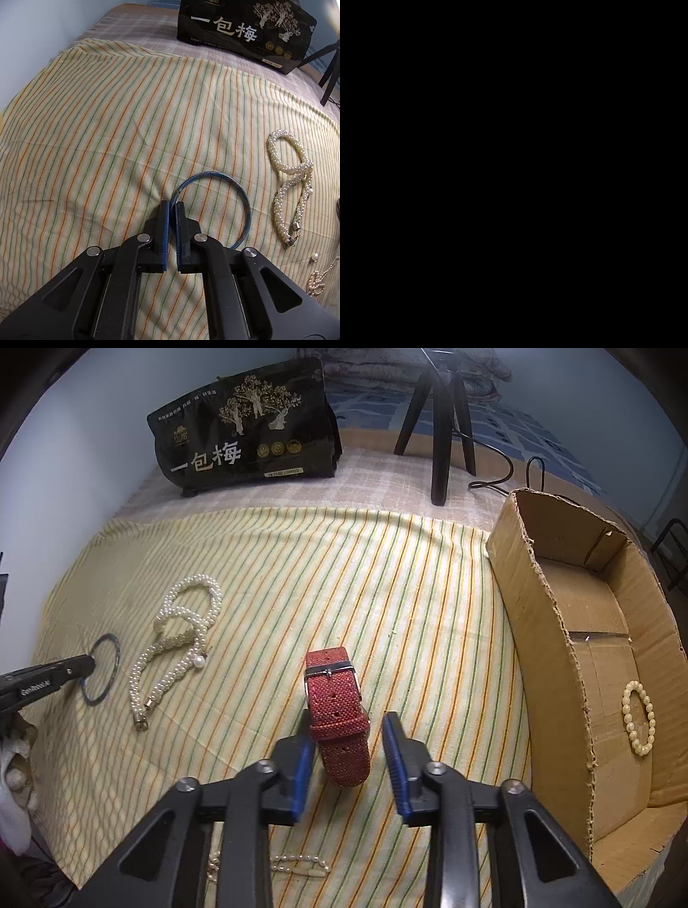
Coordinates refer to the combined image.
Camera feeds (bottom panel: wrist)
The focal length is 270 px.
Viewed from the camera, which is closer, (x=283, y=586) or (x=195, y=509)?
(x=283, y=586)

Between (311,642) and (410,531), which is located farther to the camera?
(410,531)

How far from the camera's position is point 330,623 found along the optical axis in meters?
0.17

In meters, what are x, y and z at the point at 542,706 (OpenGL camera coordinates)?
(0.106, -0.032, -0.112)

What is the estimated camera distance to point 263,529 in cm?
21.4

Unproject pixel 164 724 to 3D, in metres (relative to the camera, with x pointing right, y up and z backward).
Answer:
(-0.126, -0.053, -0.147)

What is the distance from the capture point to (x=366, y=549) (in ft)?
0.64

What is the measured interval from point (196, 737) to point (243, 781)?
10.1 centimetres

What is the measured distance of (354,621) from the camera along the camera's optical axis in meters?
0.17

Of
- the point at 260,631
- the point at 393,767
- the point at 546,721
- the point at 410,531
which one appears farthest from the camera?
the point at 410,531

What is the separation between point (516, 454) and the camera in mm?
341

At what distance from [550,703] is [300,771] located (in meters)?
0.12

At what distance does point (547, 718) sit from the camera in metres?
0.10

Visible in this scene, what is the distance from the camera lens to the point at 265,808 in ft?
0.20

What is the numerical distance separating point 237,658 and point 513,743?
0.593ft

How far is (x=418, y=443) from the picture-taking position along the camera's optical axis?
30.4 cm

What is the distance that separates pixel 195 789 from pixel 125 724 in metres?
0.15
